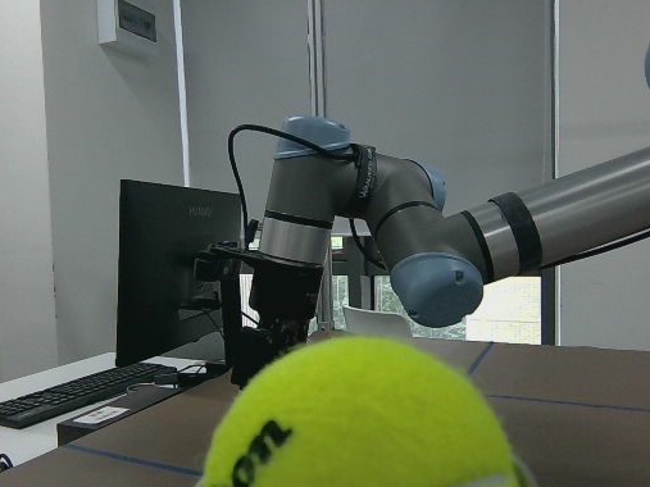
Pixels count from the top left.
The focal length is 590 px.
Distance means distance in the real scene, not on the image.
Measured point to point, the spot at pixel (581,214) and the spot at pixel (50,423) are 100 cm apart.
Measured point to point, the spot at pixel (364,154) and the spot at pixel (21,24) are 207 cm apart.
Measured point to point, the spot at pixel (32,145) and the spot at pixel (69,176) are 17 cm apart.
In this image, the depth of the spot at pixel (45,390) is roughly 124 cm.
The spot at pixel (364,154) sits 60 cm from the camera.
Out of the spot at pixel (50,423) and the spot at pixel (21,24), closest to the camera is the spot at pixel (50,423).
In this image, the depth of the spot at pixel (581,214) is roughly 53 cm.
